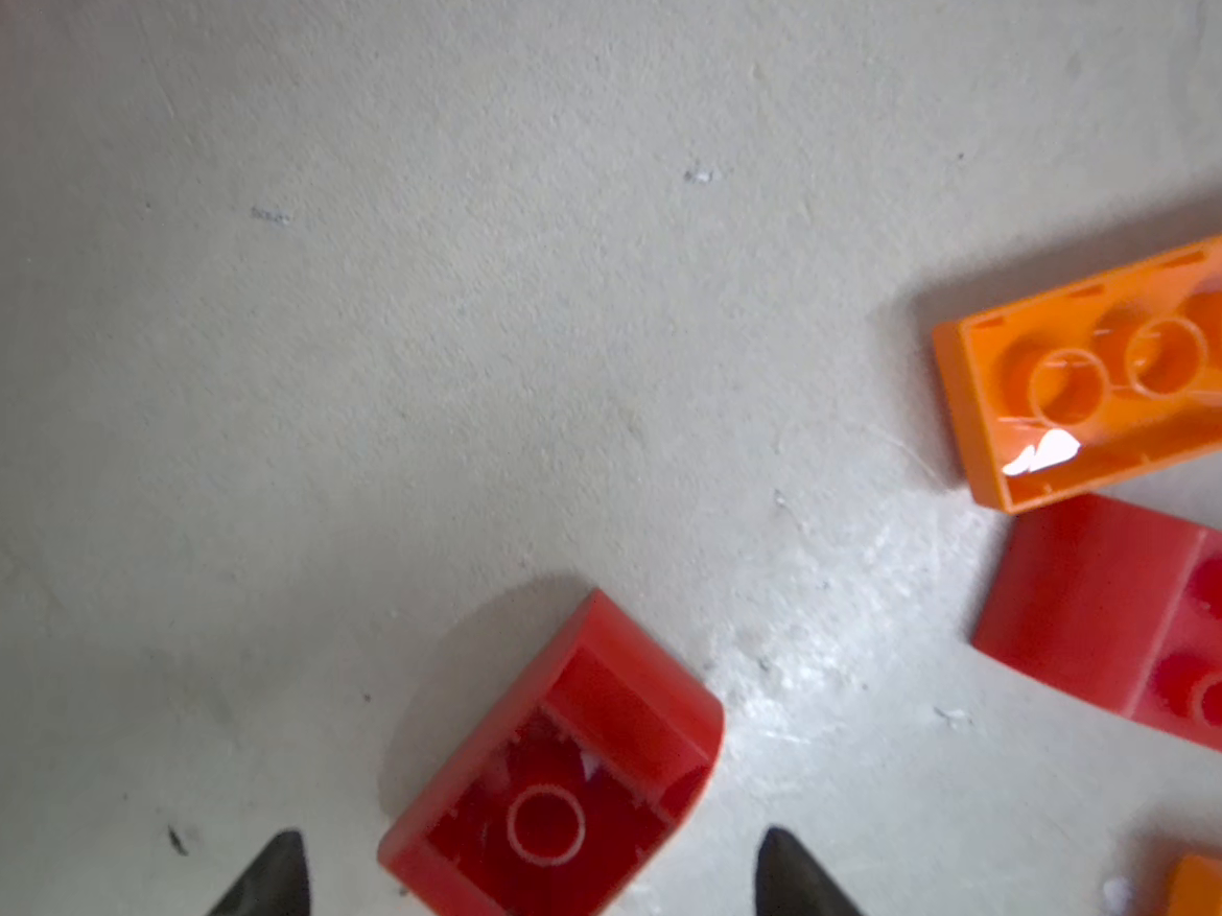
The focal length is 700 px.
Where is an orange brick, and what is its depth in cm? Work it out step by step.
Location: (1161, 353)
Edge pixels: (1138, 262), (1199, 454)
Span in pixels = √((1199 − 1138)² + (454 − 262)²) = 201 px
True span ≈ 3.1 cm
Depth = focal length × true span / span in pixels = 700 × 3.1 / 201 = 10.8 cm
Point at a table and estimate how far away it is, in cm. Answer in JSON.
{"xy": [326, 288], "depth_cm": 13.2}
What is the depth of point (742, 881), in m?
0.14
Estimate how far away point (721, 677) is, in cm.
13.5
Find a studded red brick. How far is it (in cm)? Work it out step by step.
Location: (1182, 635)
Edge pixels: (1152, 729), (1221, 534)
Span in pixels = √((1221 − 1152)² + (729 − 534)²) = 207 px
True span ≈ 3.2 cm
Depth = focal length × true span / span in pixels = 700 × 3.2 / 207 = 10.8 cm
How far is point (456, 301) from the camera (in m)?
0.13
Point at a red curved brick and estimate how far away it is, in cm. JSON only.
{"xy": [548, 787], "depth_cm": 11.7}
